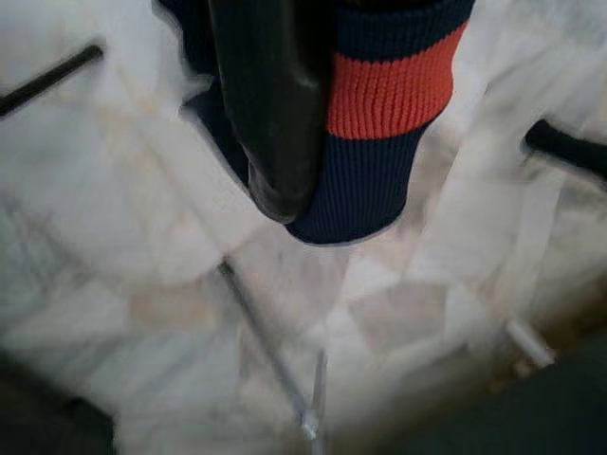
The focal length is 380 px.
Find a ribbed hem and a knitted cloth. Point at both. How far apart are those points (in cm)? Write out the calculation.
Ribbed hem: at (370, 37), depth ~ 5.7 cm
Knitted cloth: at (393, 80), depth ~ 5.9 cm
Offset across the image ~ 0.7 cm
Depth offset = 5.9 - 5.7 = 0.2 cm
Straight-line distance = sqrt(offset across the image**2 + depth offset**2) = sqrt(0.7**2 + 0.2**2) = 0.7 cm
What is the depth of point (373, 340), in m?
1.054
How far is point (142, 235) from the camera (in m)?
0.756
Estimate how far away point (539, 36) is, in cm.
74.2
